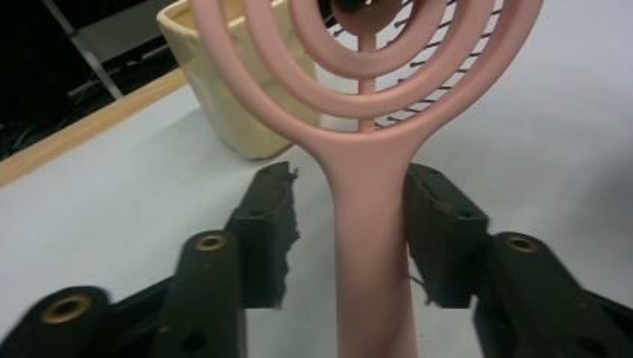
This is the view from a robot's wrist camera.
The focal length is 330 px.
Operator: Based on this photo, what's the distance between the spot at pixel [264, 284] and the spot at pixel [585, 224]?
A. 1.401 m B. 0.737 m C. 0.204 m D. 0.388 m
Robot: C
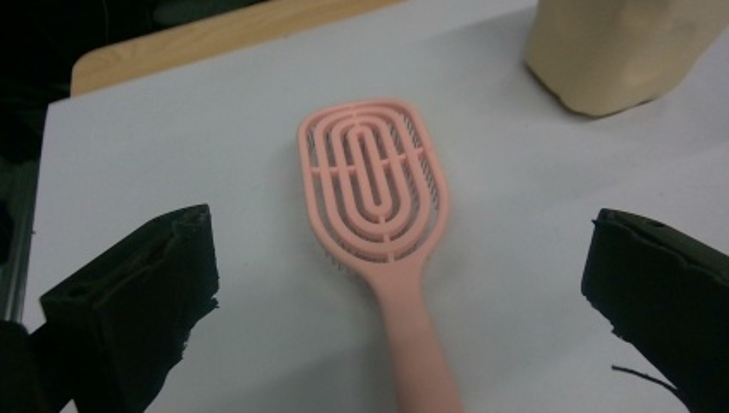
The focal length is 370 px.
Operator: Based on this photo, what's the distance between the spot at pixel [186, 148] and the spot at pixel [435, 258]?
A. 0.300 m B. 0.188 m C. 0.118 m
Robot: B
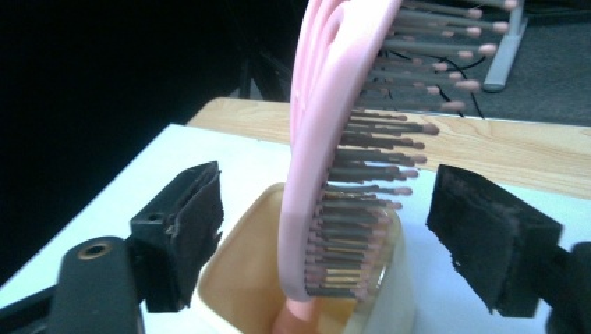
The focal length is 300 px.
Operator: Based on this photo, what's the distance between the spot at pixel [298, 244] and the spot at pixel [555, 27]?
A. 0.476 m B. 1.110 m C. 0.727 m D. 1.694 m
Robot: D
